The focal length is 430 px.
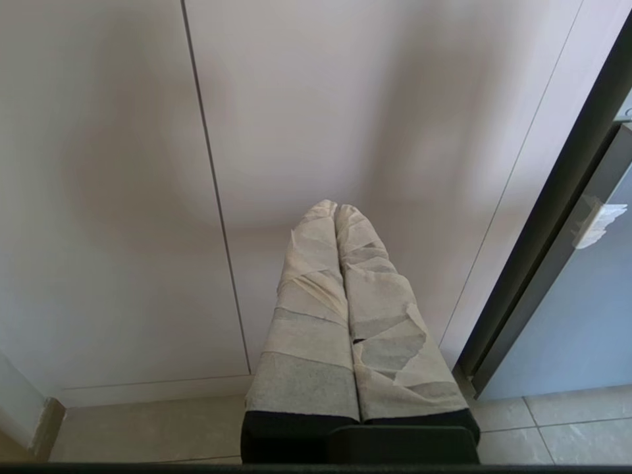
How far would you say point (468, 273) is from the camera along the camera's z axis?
0.857 meters

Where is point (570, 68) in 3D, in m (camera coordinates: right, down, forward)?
(0.330, -0.219, 0.573)

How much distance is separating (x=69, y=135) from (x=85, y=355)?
52.8cm

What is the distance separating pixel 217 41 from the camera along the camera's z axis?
0.486m

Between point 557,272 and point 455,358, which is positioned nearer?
point 557,272

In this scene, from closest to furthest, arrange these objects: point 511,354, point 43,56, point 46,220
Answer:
point 43,56
point 46,220
point 511,354

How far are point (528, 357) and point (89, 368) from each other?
3.154ft

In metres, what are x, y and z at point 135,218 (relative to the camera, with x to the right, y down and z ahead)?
(-0.277, -0.029, 0.644)

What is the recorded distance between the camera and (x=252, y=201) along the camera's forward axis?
65.6cm

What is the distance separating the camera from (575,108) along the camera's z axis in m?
0.620

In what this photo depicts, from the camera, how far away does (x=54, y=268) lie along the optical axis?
688mm

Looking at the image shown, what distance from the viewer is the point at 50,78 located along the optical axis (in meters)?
0.484

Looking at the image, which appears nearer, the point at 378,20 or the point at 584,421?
the point at 378,20

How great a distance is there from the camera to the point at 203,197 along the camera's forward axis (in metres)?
0.636

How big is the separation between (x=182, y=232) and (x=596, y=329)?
84.5cm

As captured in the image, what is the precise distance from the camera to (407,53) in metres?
0.526

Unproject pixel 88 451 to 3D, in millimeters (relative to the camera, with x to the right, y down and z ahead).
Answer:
(-562, 529, 1023)

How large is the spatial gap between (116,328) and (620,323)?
1017 millimetres

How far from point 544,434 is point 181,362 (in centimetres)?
90.5

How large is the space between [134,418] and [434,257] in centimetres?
84.7

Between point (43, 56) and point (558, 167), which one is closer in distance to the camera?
point (43, 56)

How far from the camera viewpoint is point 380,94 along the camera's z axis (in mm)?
559

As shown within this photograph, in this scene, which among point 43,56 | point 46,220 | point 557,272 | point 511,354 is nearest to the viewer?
point 43,56
